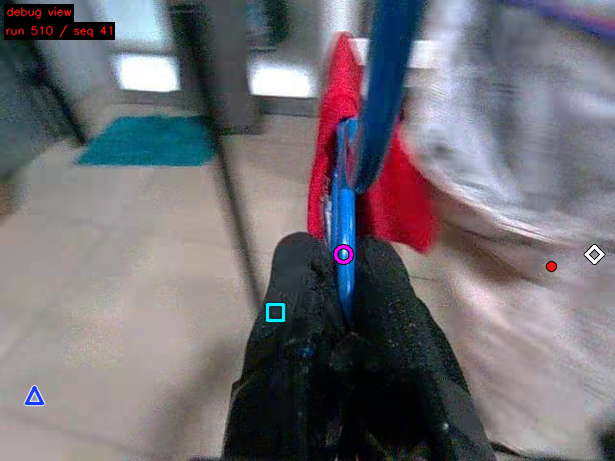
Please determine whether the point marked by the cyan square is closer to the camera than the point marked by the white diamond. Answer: Yes.
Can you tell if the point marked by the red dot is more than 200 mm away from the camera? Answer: Yes.
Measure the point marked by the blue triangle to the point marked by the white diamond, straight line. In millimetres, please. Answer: 1093 mm.
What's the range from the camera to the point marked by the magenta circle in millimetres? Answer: 81 mm.
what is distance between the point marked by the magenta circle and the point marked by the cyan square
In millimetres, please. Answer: 23 mm.
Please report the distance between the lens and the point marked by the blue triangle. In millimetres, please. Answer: 886 mm.
